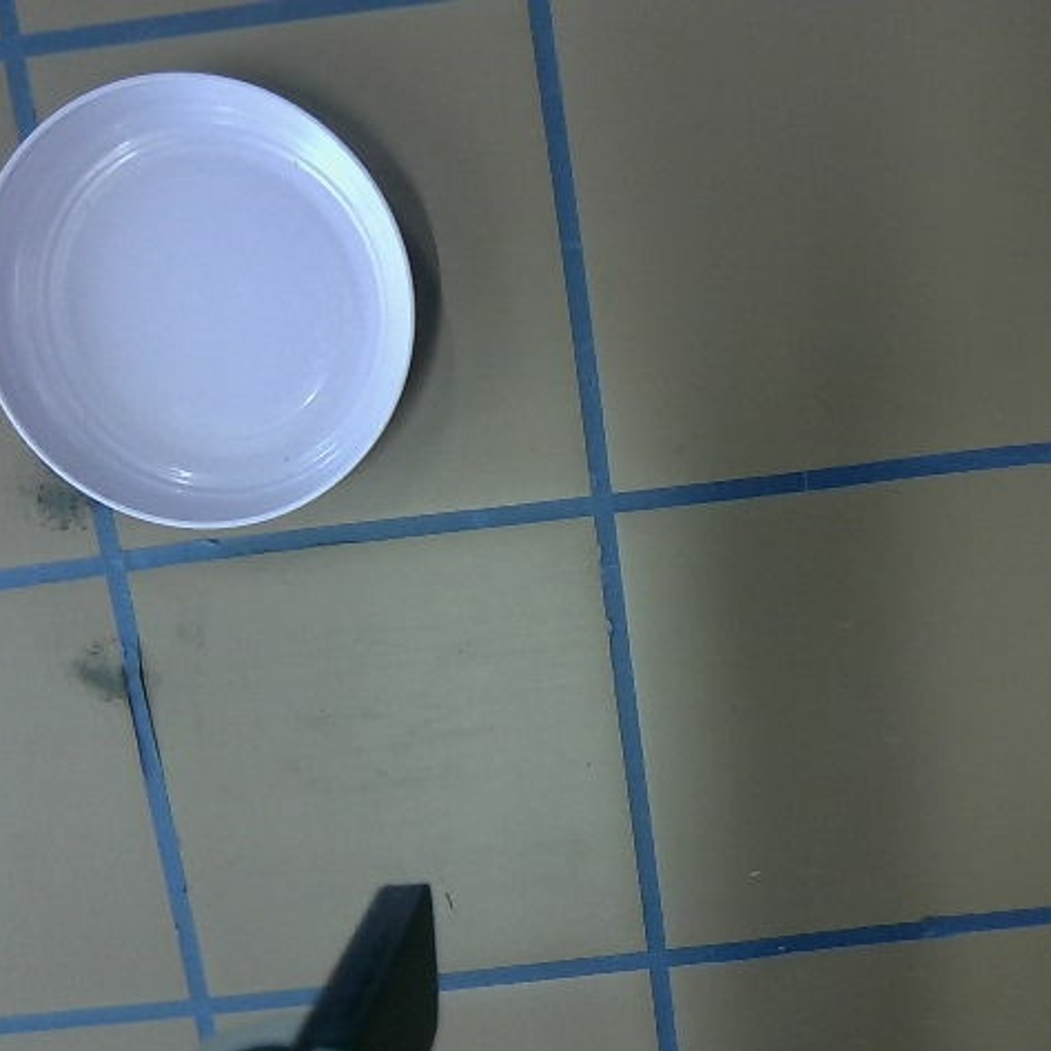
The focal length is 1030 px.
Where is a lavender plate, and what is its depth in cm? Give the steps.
Position in the image: (191, 300)
Edge pixels: (192, 74), (192, 528)
Size in pixels = 528 − 74 = 454 px
Physical size ≈ 20.1 cm
Distance from the camera = focal length × physical size ÷ size in pixels = 1030 × 20.1 ÷ 454 = 45.6 cm
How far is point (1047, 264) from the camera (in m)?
0.477
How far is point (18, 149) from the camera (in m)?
0.444
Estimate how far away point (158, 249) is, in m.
0.472
